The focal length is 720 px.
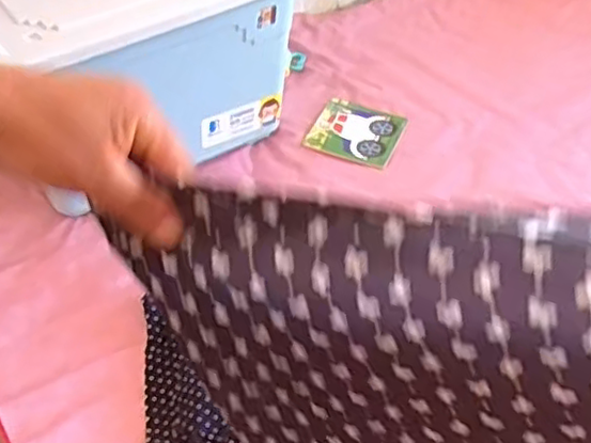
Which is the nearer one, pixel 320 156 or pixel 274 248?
pixel 274 248

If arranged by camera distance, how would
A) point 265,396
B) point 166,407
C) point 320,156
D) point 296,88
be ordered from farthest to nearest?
point 296,88, point 320,156, point 166,407, point 265,396

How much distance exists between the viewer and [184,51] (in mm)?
1029

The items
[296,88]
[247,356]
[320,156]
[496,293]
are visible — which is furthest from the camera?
[296,88]

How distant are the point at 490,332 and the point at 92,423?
70.2 cm

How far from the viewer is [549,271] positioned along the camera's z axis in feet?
0.882

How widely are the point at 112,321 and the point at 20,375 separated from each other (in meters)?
0.137

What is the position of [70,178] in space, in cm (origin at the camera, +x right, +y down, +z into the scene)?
(-10.0, -1.9, 31.2)

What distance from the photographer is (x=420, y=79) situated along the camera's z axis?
137.8cm

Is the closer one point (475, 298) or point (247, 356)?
point (475, 298)

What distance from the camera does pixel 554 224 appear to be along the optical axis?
26.1cm

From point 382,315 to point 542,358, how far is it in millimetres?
64

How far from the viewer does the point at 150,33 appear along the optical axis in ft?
3.242

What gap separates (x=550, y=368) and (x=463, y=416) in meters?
0.063

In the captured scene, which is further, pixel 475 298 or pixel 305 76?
pixel 305 76

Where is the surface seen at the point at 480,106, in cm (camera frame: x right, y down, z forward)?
(33.0, -20.8, 133.1)

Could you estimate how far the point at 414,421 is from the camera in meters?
0.366

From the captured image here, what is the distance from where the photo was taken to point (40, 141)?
0.985 feet

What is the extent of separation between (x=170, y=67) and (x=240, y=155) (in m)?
0.240

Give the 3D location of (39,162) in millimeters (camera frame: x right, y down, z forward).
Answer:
(-112, -26, 304)

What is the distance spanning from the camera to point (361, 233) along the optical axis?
30.2cm

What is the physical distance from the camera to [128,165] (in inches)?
12.77

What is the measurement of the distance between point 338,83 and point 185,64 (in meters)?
0.414
